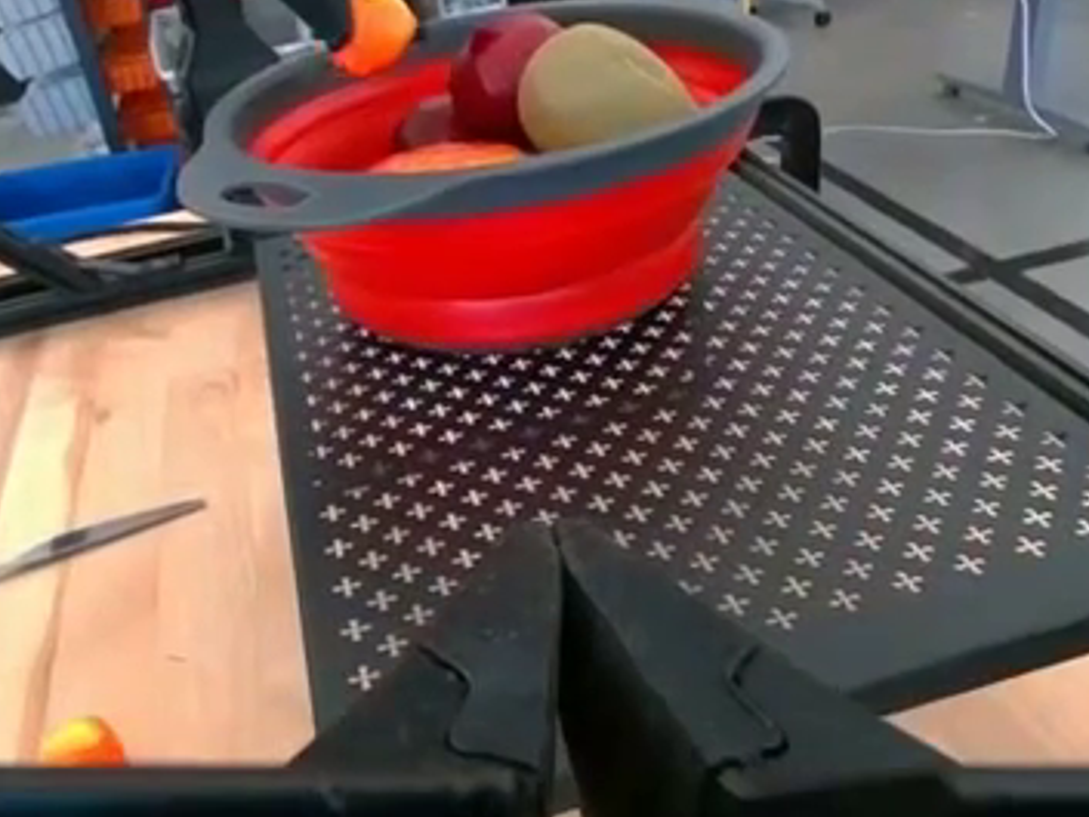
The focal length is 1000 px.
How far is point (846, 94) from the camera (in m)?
3.387
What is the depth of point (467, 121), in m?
0.368
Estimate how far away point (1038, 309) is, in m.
2.117
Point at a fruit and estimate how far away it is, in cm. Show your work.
Position in the image: (606, 90)
Edge pixels: (519, 105), (664, 61)
Size in pixels = √((664 − 519)² + (105 − 61)²) = 152 px
True size ≈ 4.8 cm
Depth = focal length × true size / size in pixels = 1000 × 4.8 / 152 = 31.6 cm
